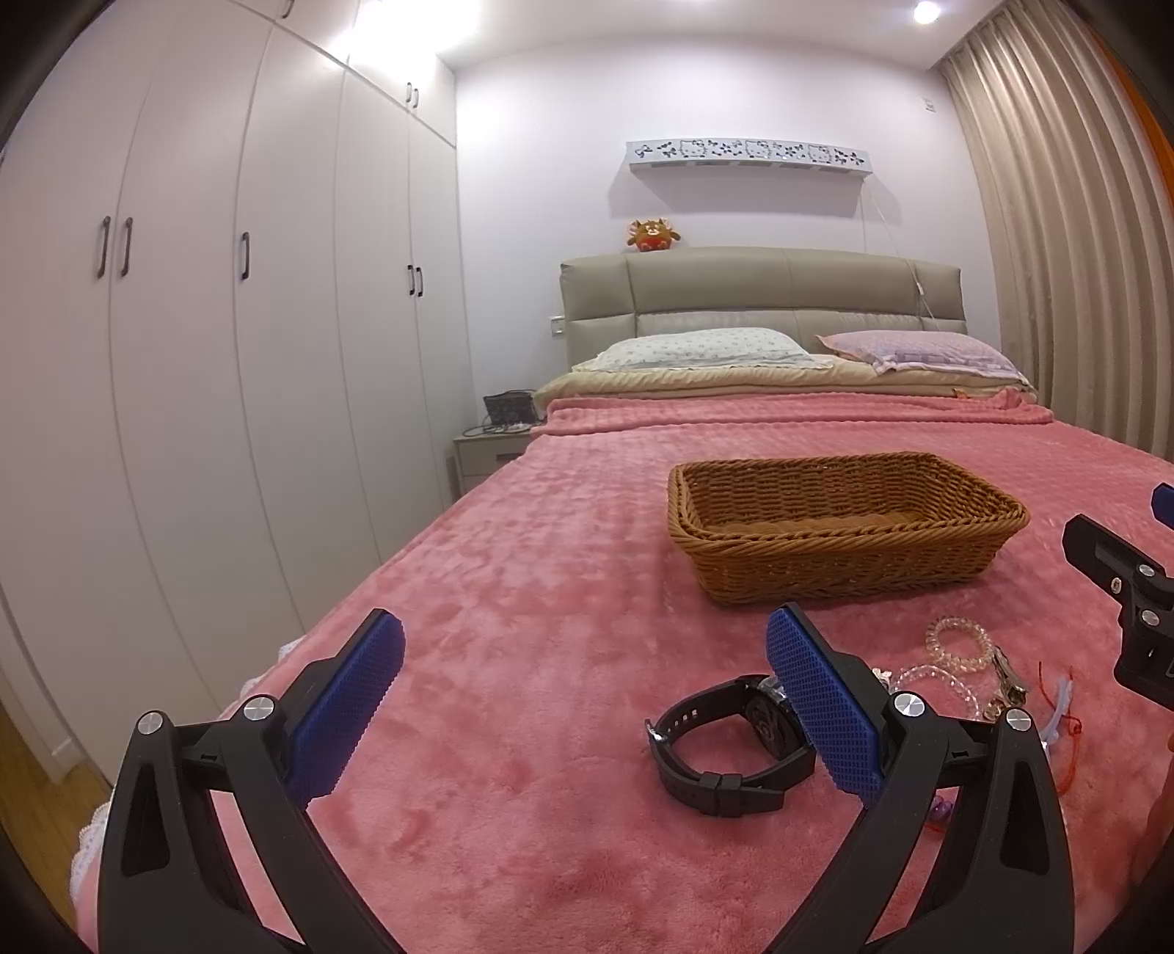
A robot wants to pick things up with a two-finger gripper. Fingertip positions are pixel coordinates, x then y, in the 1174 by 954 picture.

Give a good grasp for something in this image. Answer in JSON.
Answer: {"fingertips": [[627, 798], [800, 729]]}

